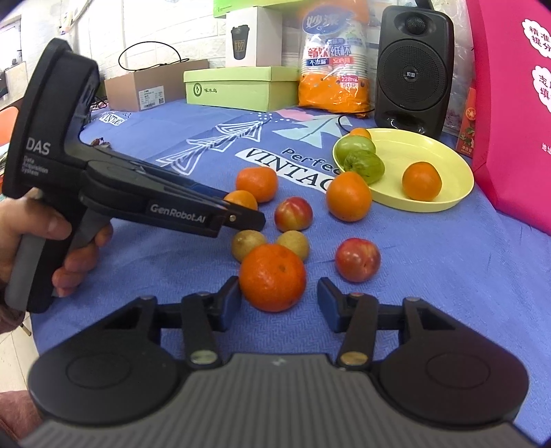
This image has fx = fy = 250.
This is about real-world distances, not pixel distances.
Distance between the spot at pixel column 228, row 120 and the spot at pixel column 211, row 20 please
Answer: Estimated: 46.9cm.
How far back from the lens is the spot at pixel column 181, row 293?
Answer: Approximately 16.5cm.
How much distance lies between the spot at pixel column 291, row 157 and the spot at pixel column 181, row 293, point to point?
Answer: I get 22.5cm.
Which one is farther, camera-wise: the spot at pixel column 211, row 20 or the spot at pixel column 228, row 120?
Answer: That would be the spot at pixel column 211, row 20.
